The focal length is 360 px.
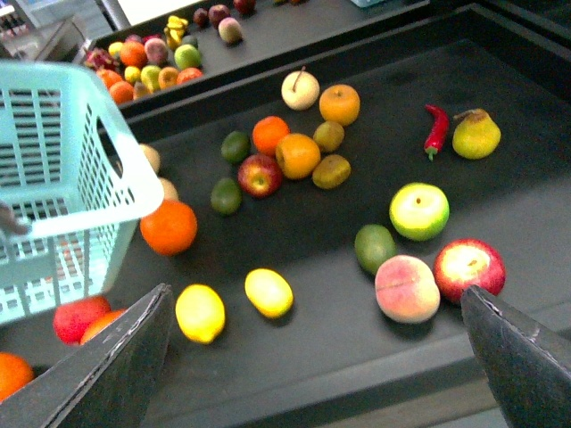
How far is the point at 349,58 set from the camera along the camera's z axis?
0.88 meters

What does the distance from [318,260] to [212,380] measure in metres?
0.23

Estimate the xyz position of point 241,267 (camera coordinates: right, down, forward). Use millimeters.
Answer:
(-72, 80, 582)

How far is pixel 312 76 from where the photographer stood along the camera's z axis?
89.2 cm

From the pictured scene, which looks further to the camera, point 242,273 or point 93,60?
point 93,60

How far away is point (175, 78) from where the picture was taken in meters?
1.13

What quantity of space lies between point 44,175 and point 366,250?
0.50 meters

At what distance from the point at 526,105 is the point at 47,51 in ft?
4.97

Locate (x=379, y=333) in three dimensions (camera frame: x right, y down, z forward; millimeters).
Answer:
(121, 148, 458)

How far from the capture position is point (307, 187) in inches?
26.08

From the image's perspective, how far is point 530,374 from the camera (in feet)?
0.25

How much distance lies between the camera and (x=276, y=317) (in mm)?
508

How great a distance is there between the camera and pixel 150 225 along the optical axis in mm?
587

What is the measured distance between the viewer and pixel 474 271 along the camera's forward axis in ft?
1.36

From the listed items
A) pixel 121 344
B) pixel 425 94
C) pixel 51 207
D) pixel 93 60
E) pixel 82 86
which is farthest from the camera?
pixel 93 60

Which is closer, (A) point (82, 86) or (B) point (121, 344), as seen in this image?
(B) point (121, 344)

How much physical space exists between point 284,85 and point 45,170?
1.753 ft

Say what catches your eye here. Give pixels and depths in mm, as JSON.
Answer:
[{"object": "black shelf", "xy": [294, 374], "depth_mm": 454}, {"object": "red chili", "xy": [434, 129], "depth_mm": 649}, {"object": "red apple", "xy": [469, 267], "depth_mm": 417}, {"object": "green apple", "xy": [417, 210], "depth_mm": 492}, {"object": "pear", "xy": [475, 135], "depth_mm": 573}, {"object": "basket", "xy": [53, 178], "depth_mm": 558}]
